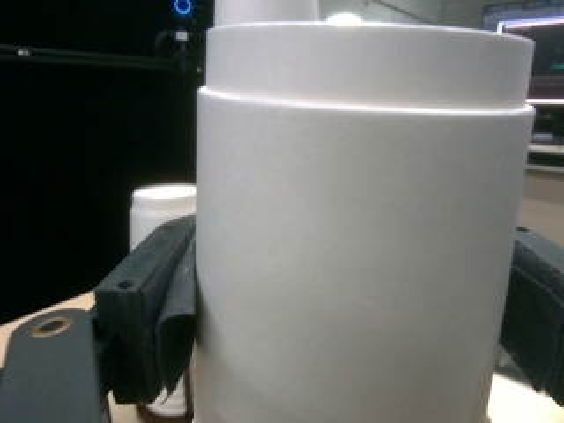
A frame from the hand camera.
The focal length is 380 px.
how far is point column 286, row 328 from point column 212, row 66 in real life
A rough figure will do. The segment joining point column 212, row 66 and point column 286, row 328 has a length of 4 cm.
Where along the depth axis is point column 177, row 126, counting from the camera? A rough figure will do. Measured from the camera, point column 177, row 126 is 137 cm away.
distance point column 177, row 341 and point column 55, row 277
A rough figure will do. The 3D distance between point column 177, row 341 and point column 55, row 277 comes to 128 cm.
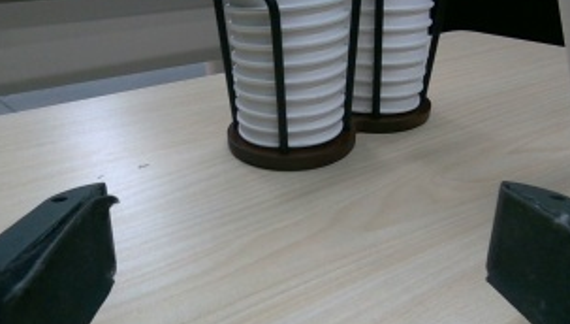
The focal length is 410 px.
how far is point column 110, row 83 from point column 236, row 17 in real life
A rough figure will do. The segment joining point column 236, row 17 and point column 110, row 83 has a length of 125 cm.
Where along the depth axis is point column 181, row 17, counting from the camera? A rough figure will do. Measured from the camera, point column 181, row 17 is 143 cm away.
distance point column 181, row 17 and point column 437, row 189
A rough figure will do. The 3D distance between point column 181, row 17 and point column 437, row 189 comes to 135 cm.
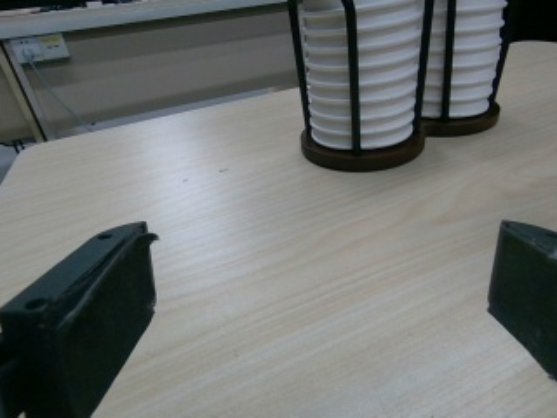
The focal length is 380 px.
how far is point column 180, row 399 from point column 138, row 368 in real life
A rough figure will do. The segment joining point column 138, row 368 and point column 180, row 399 has a length of 3 cm.
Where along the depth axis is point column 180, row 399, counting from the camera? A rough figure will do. Measured from the camera, point column 180, row 399 is 15 cm away.
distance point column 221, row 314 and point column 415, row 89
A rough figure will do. The 3D distance between point column 221, row 314 and point column 415, row 89 comes to 22 cm.
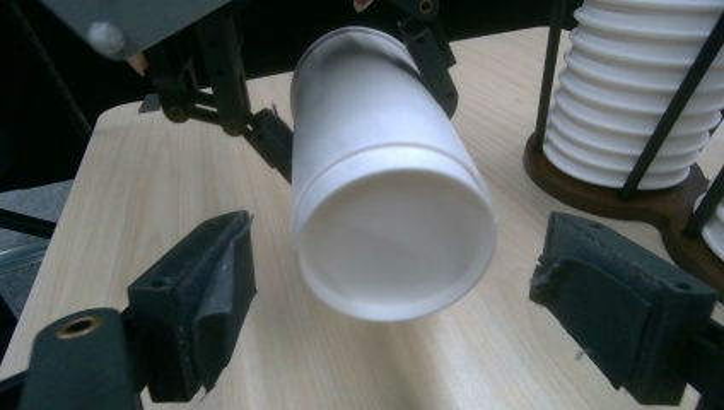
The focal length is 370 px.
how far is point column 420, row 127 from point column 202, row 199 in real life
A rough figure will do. The segment joining point column 202, row 199 and point column 420, row 127 has a length of 21 cm.
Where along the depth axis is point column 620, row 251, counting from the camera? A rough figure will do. Measured from the camera, point column 620, row 251 is 7 cm away.
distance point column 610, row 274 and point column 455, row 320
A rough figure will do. The 3D distance between point column 610, row 274 and point column 455, row 320 comes to 11 cm.
